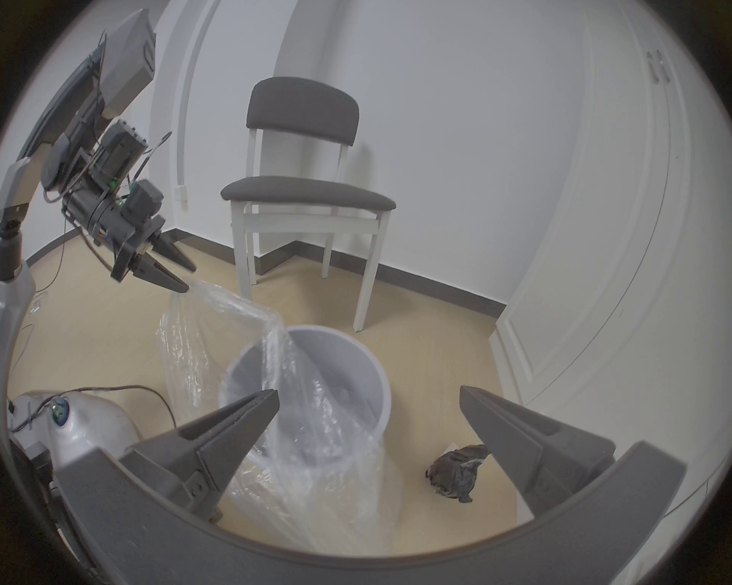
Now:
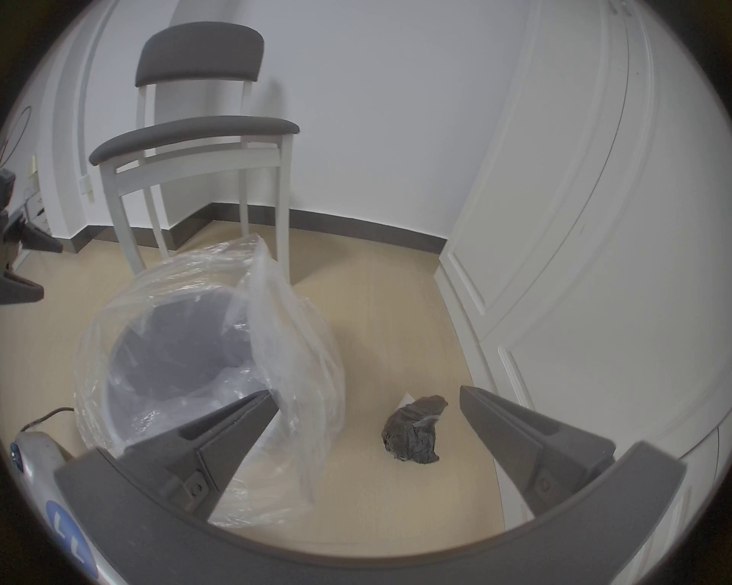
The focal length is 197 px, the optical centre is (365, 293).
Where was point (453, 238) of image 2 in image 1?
[511, 306]
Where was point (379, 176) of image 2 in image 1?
[449, 242]
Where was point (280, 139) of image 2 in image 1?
[381, 213]
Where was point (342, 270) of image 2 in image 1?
[407, 323]
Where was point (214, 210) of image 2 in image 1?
[297, 246]
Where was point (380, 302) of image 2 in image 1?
[439, 358]
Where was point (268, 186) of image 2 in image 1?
[352, 236]
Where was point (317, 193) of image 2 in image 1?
[392, 249]
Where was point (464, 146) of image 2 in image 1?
[527, 218]
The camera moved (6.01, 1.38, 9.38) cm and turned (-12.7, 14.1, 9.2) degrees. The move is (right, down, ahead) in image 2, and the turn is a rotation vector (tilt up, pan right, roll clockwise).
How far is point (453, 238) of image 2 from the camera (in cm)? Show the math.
Match in image 1: (511, 306)
Lens distortion: too large to triangulate
Estimated depth: about 66.2 cm
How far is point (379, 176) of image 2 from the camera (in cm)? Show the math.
Match in image 1: (449, 242)
Lens distortion: too large to triangulate
Estimated depth: about 72.6 cm
